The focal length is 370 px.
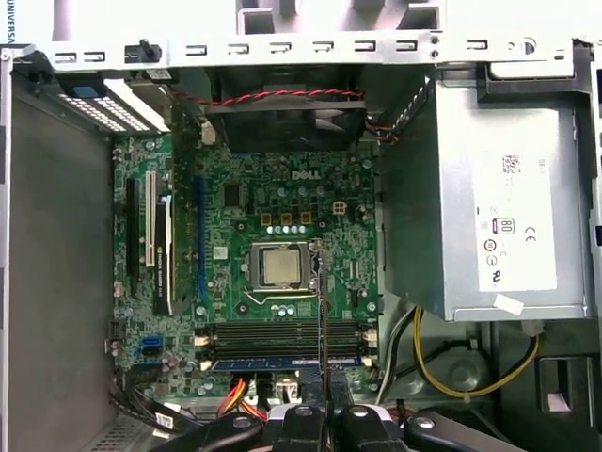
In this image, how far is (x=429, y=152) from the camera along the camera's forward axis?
0.727 ft

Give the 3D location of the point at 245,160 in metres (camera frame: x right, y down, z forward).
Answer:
(-0.051, -0.065, 0.350)

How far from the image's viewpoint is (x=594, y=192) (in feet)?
0.645

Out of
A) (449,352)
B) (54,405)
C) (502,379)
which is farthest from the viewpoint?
(449,352)

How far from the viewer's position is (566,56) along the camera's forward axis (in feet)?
0.642

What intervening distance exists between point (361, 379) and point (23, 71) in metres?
0.344

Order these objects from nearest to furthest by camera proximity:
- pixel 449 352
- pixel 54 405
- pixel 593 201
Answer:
pixel 593 201
pixel 54 405
pixel 449 352

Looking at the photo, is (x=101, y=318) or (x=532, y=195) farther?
(x=101, y=318)

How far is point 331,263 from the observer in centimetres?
34.5

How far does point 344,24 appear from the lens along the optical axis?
0.369 metres

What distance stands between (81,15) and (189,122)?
0.186m

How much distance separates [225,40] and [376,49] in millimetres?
79

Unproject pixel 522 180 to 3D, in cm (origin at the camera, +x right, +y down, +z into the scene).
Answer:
(12.4, -2.7, 20.5)

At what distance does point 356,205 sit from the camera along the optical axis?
0.348m

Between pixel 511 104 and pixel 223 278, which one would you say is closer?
pixel 511 104

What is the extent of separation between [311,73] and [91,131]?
0.219 meters

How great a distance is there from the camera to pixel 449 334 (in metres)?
0.350

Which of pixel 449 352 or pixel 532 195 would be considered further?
pixel 449 352

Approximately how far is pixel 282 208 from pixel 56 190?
0.180 m

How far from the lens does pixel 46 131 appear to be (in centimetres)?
26.5

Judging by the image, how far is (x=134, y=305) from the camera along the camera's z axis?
342 mm

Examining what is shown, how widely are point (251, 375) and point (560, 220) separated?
0.260 metres

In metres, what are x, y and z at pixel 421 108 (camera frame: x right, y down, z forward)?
(0.077, -0.076, 0.233)
